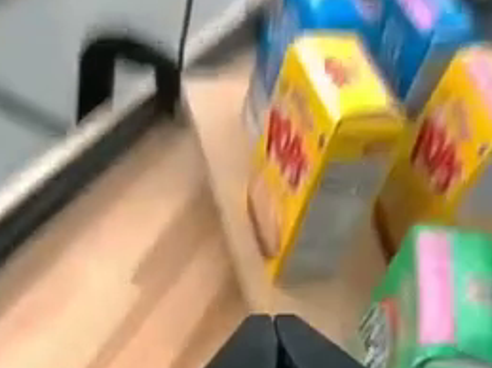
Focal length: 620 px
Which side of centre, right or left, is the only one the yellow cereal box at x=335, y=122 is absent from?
left
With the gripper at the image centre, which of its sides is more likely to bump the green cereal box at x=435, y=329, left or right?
right
